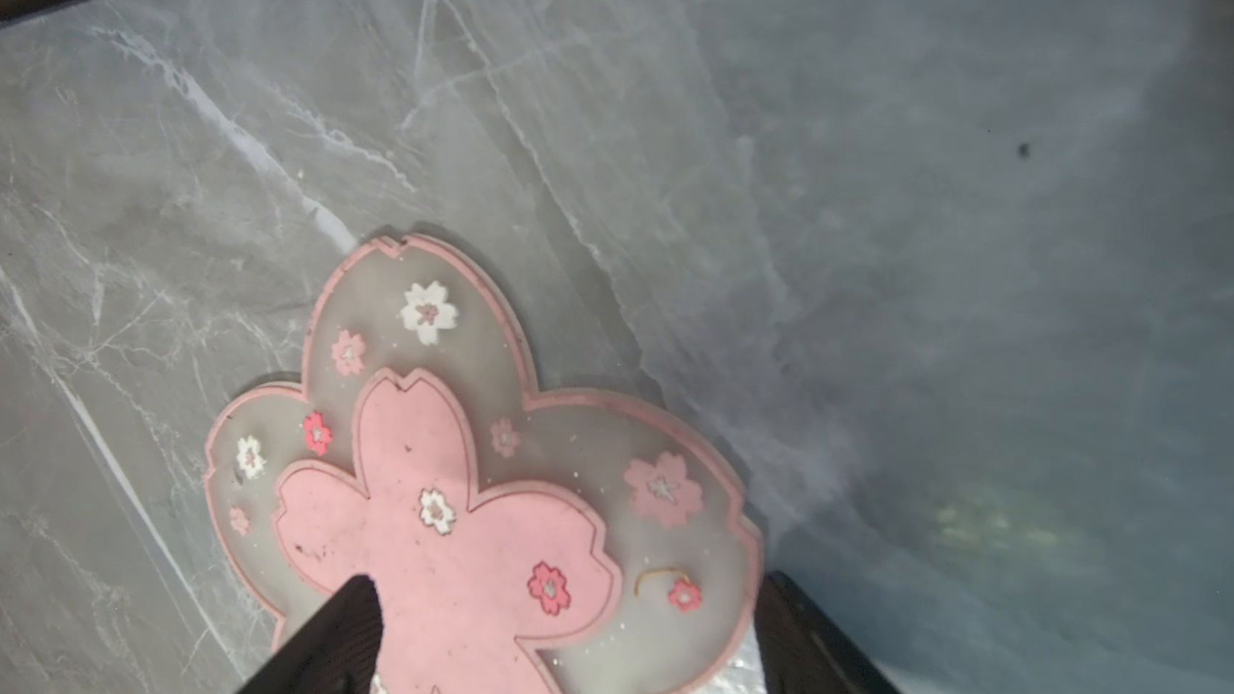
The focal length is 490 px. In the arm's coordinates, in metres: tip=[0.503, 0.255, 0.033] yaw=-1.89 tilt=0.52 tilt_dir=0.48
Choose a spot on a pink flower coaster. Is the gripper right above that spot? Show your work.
Pink flower coaster: pixel (546, 529)
Going straight down, the gripper lands at: (585, 557)
Error right in the picture ≈ -0.010 m
Error up in the picture ≈ 0.004 m
Picture right, in the arm's axes = (cos(yaw), sin(yaw)) = (cos(-1.89), sin(-1.89)) = (-0.314, -0.949)
Picture up, in the arm's axes = (-sin(yaw), cos(yaw)) = (0.949, -0.314)
Move = error right × picture right + error up × picture up = -0.010 × (-0.314, -0.949) + 0.004 × (0.949, -0.314) = (0.007, 0.008) m
New position = tip + move = (0.503, 0.255) + (0.007, 0.008) = (0.510, 0.263) m
Distance to move = √(0.007² + 0.008²) = 0.011 m
Lined up (within 0.02 m)? 0.011 < 0.02, so yes
